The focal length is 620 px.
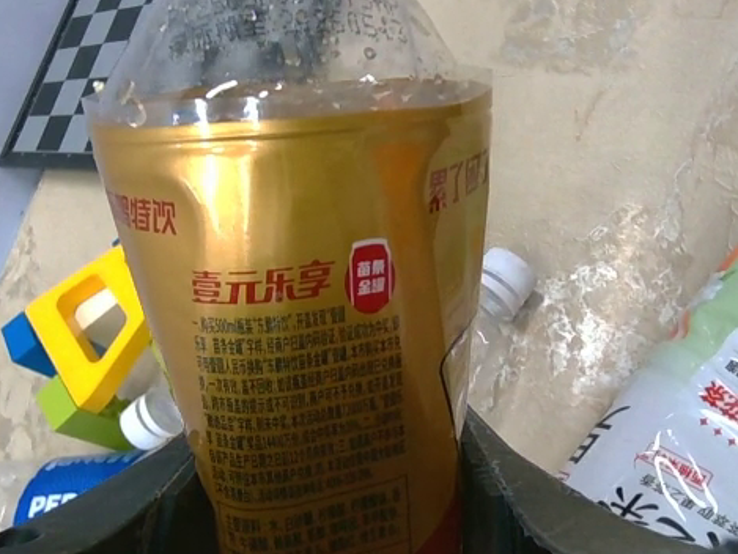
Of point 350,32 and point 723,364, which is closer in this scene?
point 350,32

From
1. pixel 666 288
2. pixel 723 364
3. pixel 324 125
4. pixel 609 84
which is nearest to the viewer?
pixel 324 125

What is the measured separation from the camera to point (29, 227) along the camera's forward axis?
539 millimetres

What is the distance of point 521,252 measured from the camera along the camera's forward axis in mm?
329

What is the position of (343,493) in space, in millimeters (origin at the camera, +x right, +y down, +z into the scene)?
(-4, 31, 86)

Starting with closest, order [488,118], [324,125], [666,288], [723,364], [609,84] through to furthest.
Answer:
[324,125] < [488,118] < [723,364] < [666,288] < [609,84]

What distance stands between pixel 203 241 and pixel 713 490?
0.187 metres

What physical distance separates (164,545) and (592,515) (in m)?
0.060

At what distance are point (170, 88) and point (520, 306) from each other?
0.249 m

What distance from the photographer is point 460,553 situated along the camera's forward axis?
0.349 ft

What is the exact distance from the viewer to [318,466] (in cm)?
8.4

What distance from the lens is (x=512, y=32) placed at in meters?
0.384

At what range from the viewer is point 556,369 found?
298mm

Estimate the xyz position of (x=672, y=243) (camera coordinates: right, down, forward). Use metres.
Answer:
(0.148, -0.016, 0.296)

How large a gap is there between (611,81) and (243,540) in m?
0.331

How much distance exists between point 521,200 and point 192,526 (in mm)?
280

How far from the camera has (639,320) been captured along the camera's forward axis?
0.290 metres

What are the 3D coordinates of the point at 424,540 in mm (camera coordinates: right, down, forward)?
(9, 42, 95)

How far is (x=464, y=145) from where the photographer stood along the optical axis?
0.279 ft

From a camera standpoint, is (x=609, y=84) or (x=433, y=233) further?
(x=609, y=84)

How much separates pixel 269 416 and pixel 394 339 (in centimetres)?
1.9

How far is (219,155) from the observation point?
73 millimetres

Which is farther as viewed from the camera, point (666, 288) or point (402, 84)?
point (666, 288)
